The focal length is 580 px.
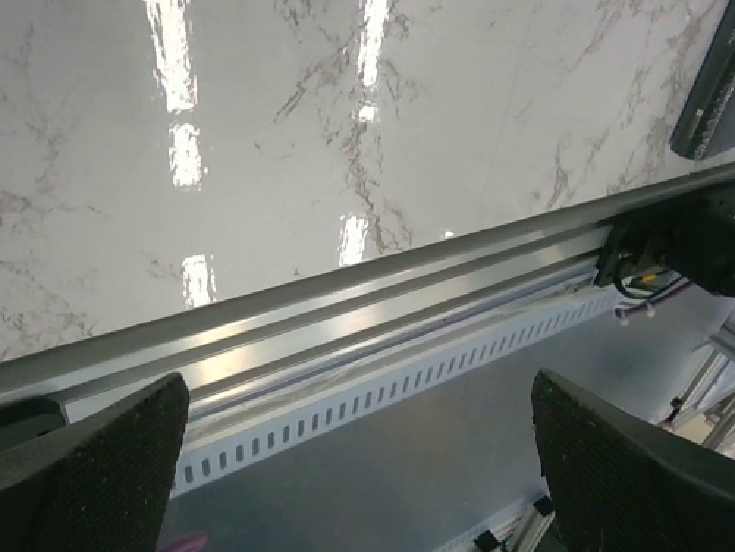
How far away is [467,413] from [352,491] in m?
0.12

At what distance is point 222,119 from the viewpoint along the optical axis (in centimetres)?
23.4

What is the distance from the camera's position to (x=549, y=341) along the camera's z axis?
0.52 m

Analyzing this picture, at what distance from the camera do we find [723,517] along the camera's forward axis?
6.5cm

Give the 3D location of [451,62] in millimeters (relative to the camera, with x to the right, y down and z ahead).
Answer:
(40, -102, 281)

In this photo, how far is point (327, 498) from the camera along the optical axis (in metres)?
0.46

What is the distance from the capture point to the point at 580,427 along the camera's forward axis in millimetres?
111

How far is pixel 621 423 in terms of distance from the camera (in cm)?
10.0

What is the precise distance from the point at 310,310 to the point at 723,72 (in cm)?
33.3

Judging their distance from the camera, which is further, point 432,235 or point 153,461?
point 432,235

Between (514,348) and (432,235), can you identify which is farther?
(514,348)

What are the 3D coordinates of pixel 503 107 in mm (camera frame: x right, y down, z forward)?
(75, -92, 320)

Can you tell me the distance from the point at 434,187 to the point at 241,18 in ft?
0.48

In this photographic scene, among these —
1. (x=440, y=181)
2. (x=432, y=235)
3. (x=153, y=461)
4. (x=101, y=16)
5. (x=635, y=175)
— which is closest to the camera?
(x=153, y=461)

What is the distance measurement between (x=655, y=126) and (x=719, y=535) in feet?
1.35

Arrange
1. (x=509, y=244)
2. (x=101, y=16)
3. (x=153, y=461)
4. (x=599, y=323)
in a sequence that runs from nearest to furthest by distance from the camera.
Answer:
(x=153, y=461)
(x=101, y=16)
(x=509, y=244)
(x=599, y=323)

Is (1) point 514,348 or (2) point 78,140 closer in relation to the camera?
(2) point 78,140

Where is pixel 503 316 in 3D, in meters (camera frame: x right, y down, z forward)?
(0.106, 0.032, 0.445)

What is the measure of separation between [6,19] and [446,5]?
174mm

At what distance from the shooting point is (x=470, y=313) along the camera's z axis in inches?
16.49

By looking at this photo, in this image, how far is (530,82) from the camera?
320mm

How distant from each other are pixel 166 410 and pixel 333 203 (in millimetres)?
178

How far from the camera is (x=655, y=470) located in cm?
8.1
